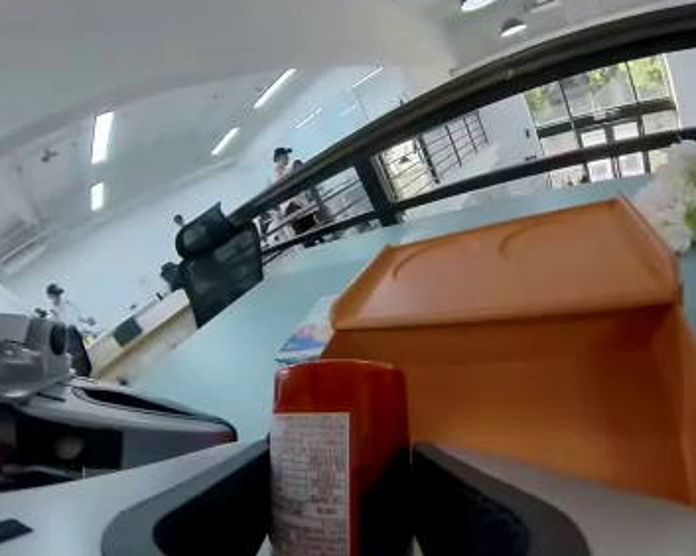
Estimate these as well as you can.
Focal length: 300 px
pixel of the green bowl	not in the image
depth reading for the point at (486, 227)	275 millimetres
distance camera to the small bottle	70 millimetres
